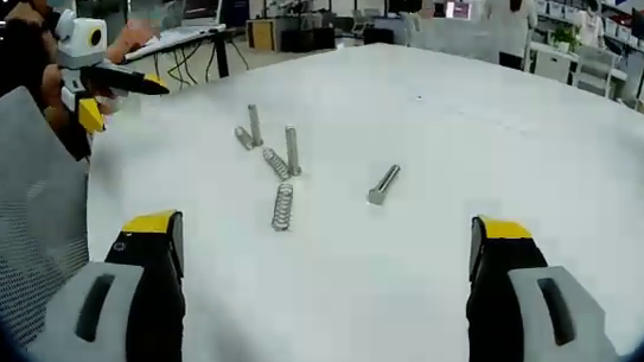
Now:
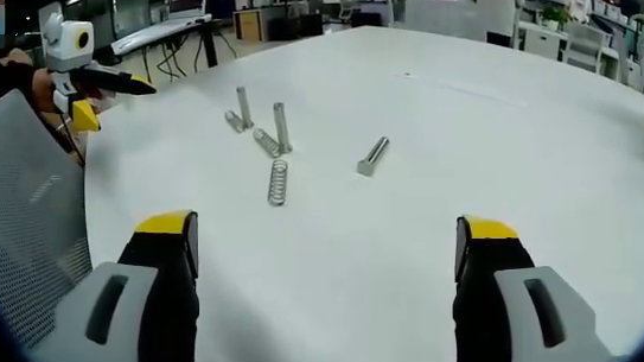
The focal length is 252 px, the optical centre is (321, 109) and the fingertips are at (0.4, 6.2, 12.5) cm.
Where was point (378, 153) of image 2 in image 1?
[389, 181]
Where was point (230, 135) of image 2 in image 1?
[238, 151]
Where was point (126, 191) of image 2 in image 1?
[128, 195]
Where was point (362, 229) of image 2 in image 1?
[369, 259]
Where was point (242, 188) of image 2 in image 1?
[248, 209]
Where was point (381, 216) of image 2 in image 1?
[389, 247]
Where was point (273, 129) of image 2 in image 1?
[283, 151]
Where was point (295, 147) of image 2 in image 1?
[305, 169]
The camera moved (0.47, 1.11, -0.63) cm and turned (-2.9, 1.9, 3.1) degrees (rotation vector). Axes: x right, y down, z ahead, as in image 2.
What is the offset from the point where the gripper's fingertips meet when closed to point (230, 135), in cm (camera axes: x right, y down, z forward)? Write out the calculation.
In image 1: (238, 151)
Lens distortion: small
Without the rotation = (238, 151) rotated by (2.9, -1.9, -3.1) degrees = (231, 143)
Disparity in y = 143 - 135 = 8 px, too small to triangulate
Estimated depth ≈ 32.9 cm
Right of the camera ≈ -12.4 cm
Down from the camera ≈ 3.6 cm
From the fingertips = (right, down, depth) - fingertips = (-12.4, 3.6, 32.9) - (0.4, 6.2, 12.5) = (-12.8, -2.6, 20.4) cm
Between the fingers? no
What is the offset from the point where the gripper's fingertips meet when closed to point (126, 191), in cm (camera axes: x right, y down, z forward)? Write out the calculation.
In image 1: (128, 195)
Lens distortion: too large to triangulate
Estimated depth ≈ 22.0 cm
Right of the camera ≈ -23.1 cm
Down from the camera ≈ 9.7 cm
From the fingertips = (right, down, depth) - fingertips = (-23.1, 9.7, 22.0) - (0.4, 6.2, 12.5) = (-23.5, 3.5, 9.5) cm
Between the fingers? no
